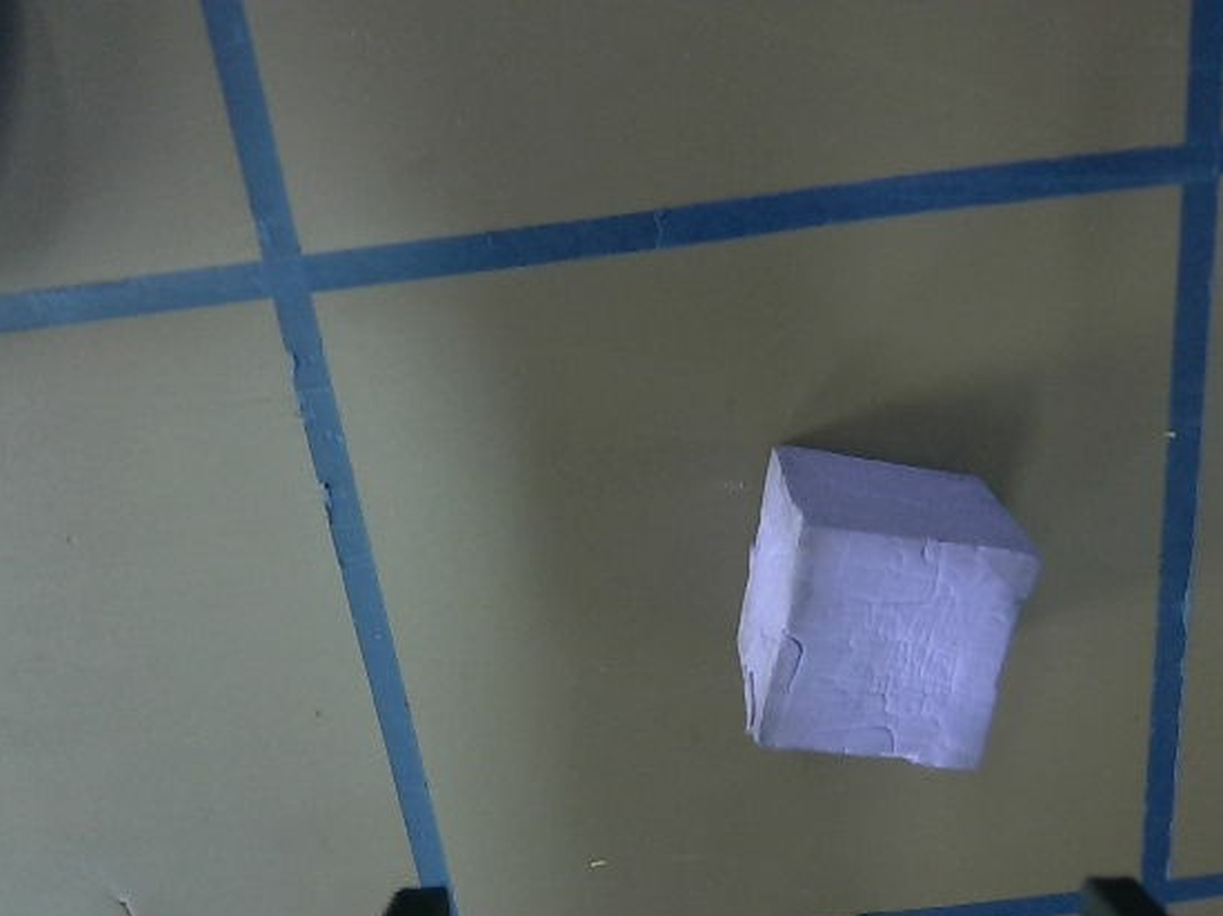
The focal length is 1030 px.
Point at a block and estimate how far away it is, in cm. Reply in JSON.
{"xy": [890, 583], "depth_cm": 24.2}
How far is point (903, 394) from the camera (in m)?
0.288
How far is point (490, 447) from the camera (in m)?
0.289
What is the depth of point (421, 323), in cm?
27.6
